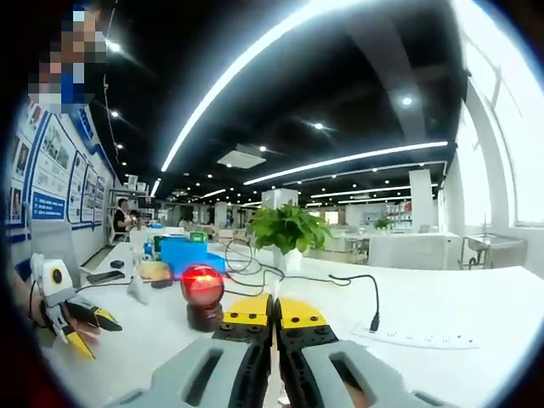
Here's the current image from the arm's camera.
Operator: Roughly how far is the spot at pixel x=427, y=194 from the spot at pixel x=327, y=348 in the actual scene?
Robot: 5.50 metres
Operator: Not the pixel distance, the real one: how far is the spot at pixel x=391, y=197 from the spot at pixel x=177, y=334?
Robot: 5.49 metres
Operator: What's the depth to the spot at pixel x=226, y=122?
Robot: 3.04 metres
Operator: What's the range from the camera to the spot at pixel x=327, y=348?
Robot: 0.05 metres
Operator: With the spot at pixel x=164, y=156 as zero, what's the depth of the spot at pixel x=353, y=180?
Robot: 0.90 metres
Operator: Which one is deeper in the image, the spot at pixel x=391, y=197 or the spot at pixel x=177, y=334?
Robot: the spot at pixel x=391, y=197
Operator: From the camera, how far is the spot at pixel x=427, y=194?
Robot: 3.80 metres
